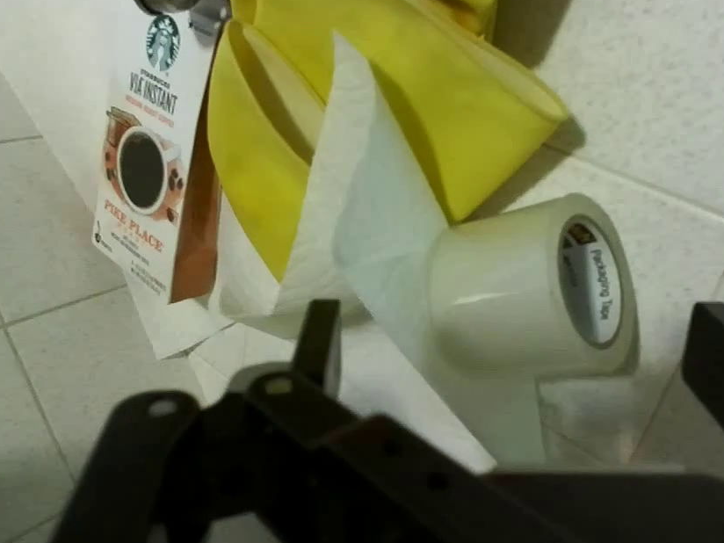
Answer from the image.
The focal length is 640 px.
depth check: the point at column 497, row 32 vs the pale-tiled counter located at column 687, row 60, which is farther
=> the point at column 497, row 32
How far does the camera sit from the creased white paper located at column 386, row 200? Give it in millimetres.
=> roughly 205 mm
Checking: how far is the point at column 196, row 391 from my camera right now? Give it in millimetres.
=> roughly 444 mm
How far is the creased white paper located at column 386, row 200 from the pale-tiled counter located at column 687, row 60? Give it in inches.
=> roughly 4.0 in
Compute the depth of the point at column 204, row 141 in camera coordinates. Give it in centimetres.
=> roughly 34.4 cm
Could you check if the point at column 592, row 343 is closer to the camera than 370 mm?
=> yes
